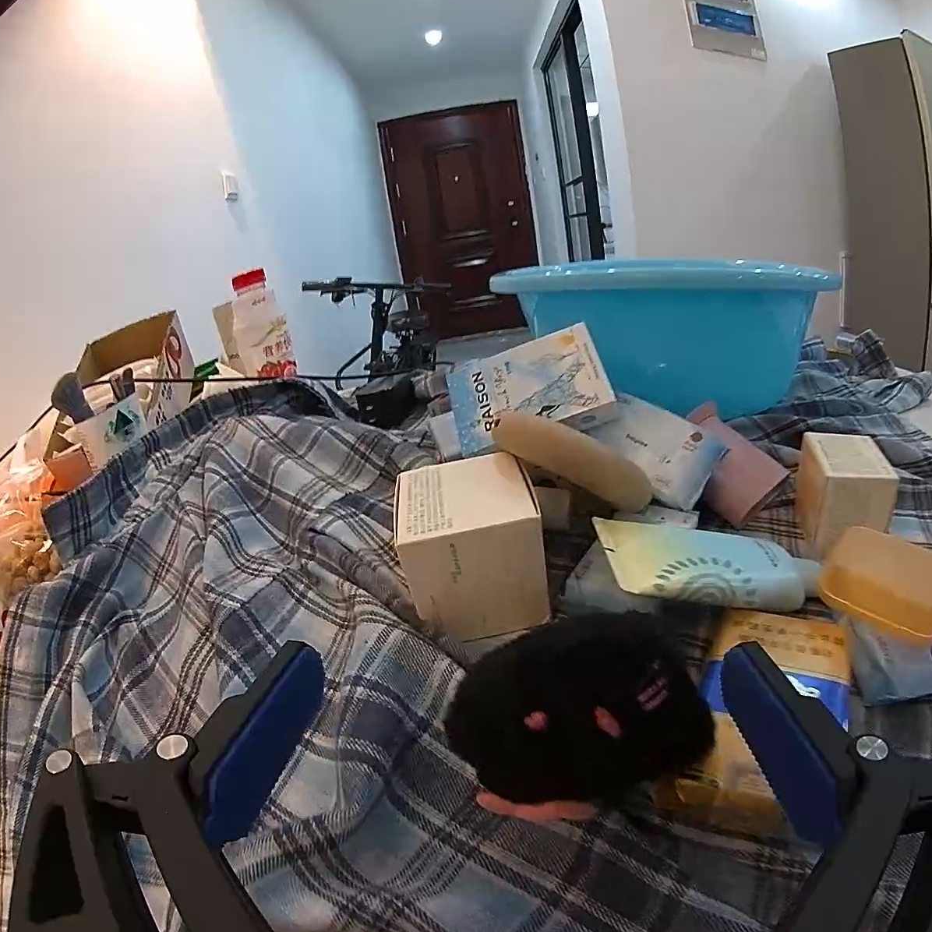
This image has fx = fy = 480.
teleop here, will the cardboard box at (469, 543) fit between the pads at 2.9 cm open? no
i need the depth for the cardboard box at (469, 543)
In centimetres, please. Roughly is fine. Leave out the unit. 18
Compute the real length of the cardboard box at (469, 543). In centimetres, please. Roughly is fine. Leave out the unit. 8
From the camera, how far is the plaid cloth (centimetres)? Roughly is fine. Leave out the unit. 24
